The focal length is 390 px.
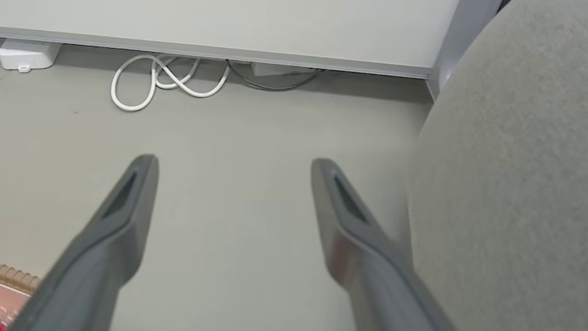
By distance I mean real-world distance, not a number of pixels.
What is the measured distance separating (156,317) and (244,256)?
0.114 m

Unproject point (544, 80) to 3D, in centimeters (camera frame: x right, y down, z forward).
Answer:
(12.6, -4.3, 21.1)

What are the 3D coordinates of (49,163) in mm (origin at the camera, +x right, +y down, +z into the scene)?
(-339, -2, 495)

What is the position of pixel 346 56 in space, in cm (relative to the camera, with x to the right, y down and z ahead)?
(7.8, -16.6, 59.9)

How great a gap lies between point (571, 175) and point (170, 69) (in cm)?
62.4

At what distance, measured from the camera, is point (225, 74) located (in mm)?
657

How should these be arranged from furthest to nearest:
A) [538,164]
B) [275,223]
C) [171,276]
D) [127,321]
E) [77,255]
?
1. [275,223]
2. [171,276]
3. [127,321]
4. [538,164]
5. [77,255]

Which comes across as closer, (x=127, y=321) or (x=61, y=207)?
(x=127, y=321)

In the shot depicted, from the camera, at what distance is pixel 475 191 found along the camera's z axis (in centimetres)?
24.5

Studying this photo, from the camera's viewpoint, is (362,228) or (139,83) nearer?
(362,228)

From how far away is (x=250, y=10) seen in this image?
0.549 metres

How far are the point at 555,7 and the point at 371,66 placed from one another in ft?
1.267

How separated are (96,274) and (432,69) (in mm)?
616

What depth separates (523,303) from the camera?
0.182 meters

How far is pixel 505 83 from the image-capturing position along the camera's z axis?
0.788 ft

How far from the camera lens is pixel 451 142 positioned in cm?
29.3

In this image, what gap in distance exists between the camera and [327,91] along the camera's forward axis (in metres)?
0.677

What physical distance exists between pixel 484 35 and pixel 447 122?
0.069 m

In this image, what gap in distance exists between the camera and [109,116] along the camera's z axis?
1.875 feet

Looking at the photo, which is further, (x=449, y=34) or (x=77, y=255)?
(x=449, y=34)

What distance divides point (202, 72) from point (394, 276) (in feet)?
2.135

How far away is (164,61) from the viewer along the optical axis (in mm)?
672

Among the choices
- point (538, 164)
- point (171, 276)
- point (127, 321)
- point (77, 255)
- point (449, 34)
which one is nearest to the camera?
point (77, 255)
